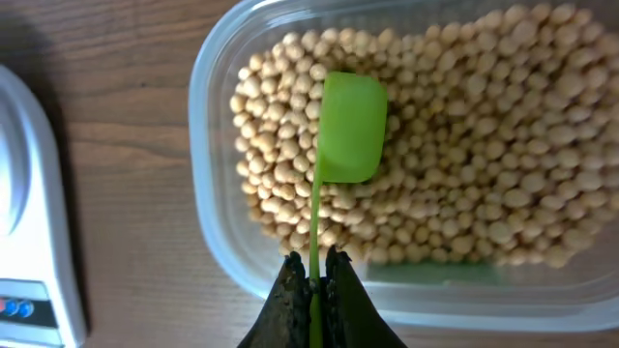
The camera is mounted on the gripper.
Input: How far does the camera sit from the surface at column 460, row 233 in mm? A rough figure will do. Just the number.
Output: 124
Input: Checking: how far is the surface at column 574, row 178 from my camera right now in mm? A rough figure will do. Just the number.
Output: 107
Input: How far is the surface at column 526, row 68 located from the surface at column 460, row 233 in mm? A rough figure will do. Just the number.
Output: 65
Input: Depth reading at the surface at column 544, row 56 in mm? A rough figure will do. Just the number.
Output: 106
